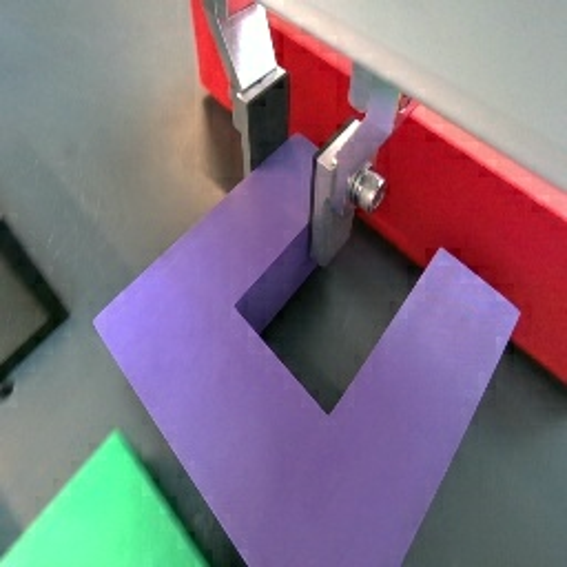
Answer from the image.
Checking the point at 300,475 against the point at 266,277, the one with less depth is the point at 300,475.
From where the picture was taken, the point at 286,523 is about 3.8 inches away.
Comparing how far the point at 215,269 and the point at 54,116 are from the camera, the nearer is the point at 215,269.
Of the point at 295,43 and the point at 127,351, the one nearer the lens is the point at 127,351.
The point at 295,43 and the point at 300,475 sit about 5.1 inches from each other.
